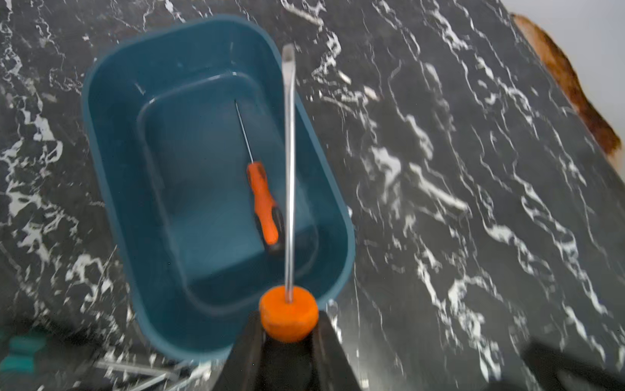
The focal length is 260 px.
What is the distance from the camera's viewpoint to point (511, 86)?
0.334 metres

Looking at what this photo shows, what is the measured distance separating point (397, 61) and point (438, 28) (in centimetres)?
7.7

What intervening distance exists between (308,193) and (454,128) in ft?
0.622

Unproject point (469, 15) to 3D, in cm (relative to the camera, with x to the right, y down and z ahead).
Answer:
(20.1, -21.9, 34.1)

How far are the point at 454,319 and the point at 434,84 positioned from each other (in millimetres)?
242

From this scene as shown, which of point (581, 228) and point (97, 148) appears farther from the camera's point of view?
point (581, 228)

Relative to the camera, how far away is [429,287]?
0.275 m

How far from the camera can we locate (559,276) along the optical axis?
30.3 cm

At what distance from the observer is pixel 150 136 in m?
0.242

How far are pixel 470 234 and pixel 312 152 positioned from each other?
199 mm

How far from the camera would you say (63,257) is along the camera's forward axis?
0.215 meters

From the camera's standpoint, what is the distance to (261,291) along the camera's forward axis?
24.0 cm

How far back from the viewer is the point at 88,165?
0.752 ft

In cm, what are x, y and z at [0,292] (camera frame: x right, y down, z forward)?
(-27.3, 8.0, 20.2)

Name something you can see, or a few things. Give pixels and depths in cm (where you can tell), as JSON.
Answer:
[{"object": "orange-and-black screwdriver", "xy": [266, 210], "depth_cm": 24.2}, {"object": "teal storage box", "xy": [105, 164], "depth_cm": 17.6}, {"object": "long flat-blade screwdriver", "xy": [289, 174]}]

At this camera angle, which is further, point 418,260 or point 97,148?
point 418,260

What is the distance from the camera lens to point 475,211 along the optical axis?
0.298 metres

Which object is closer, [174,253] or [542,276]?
[174,253]
